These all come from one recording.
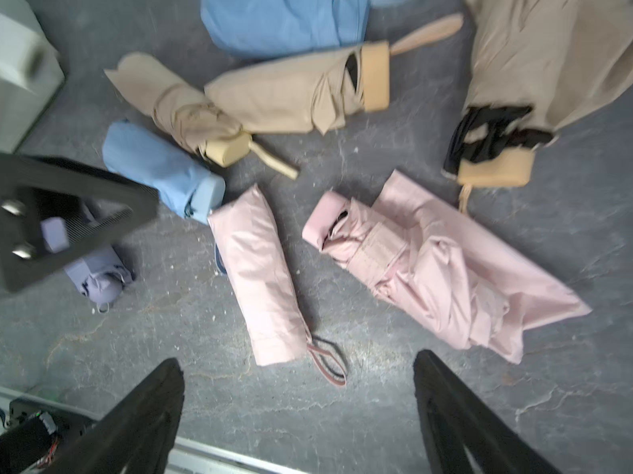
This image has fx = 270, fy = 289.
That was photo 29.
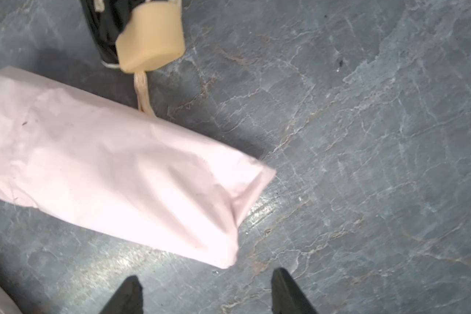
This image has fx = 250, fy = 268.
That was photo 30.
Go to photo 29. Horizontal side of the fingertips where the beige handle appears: right
